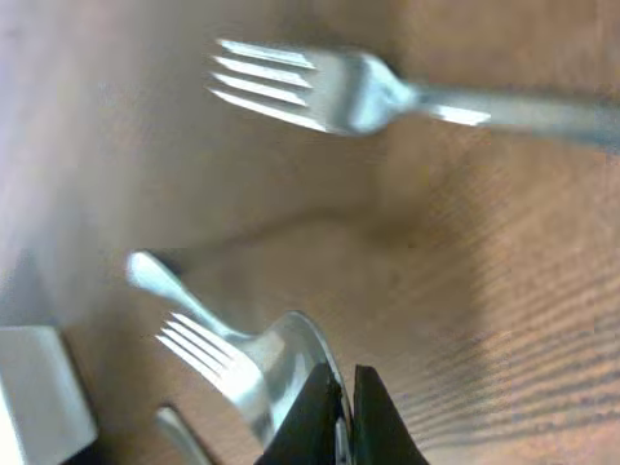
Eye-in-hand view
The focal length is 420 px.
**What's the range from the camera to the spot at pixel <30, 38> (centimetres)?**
Its depth is about 29.4 centimetres.

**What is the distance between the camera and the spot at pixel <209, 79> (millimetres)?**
Roughly 189 millimetres.

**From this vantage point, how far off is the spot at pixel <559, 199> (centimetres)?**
That's 10.8 centimetres.

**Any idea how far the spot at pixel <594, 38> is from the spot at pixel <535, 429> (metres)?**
About 0.108 metres.

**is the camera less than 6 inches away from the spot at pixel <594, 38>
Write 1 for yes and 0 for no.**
1

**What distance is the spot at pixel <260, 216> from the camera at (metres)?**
0.176 metres, roughly.

